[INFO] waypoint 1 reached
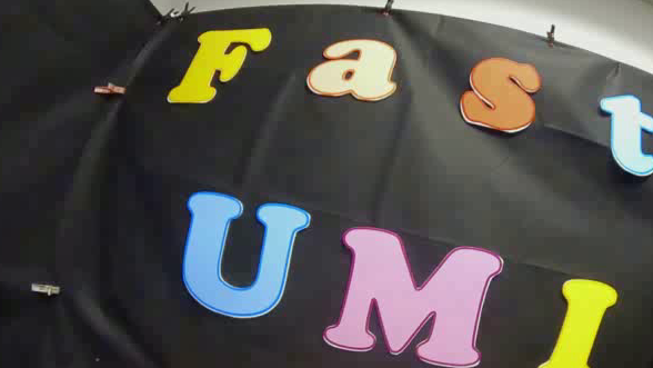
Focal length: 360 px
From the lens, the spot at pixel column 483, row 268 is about 0.711 meters away.
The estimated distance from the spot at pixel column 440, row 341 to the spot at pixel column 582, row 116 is 0.787 meters.
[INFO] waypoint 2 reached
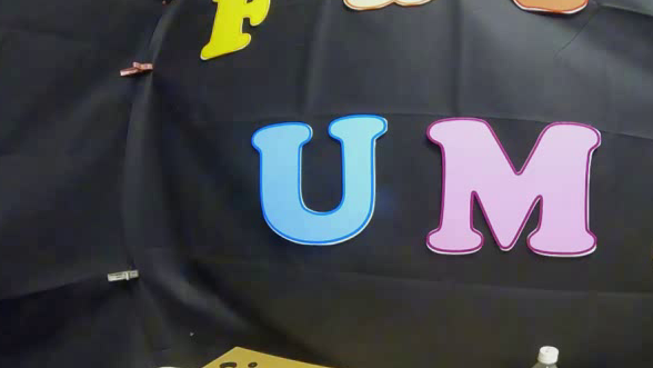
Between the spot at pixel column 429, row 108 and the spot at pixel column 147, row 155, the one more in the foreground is the spot at pixel column 429, row 108.
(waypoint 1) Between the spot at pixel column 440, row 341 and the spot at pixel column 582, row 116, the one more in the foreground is the spot at pixel column 440, row 341.
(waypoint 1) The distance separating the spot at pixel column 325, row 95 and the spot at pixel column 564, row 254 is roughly 0.756 meters.
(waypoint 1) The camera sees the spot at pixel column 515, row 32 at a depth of 0.948 meters.
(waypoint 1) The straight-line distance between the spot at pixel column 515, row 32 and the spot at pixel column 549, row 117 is 0.370 meters.
